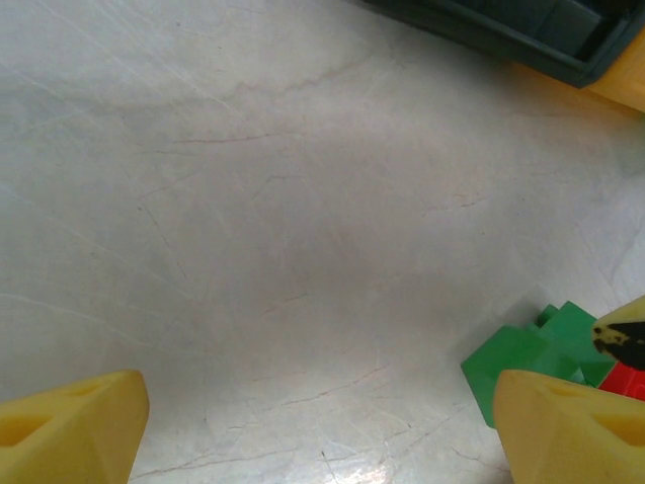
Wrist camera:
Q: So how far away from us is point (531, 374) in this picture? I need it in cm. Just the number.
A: 8.5
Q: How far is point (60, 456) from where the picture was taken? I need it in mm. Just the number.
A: 63
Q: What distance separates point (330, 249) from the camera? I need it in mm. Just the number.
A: 143
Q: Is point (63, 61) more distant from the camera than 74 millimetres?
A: yes
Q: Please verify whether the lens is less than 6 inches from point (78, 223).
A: yes
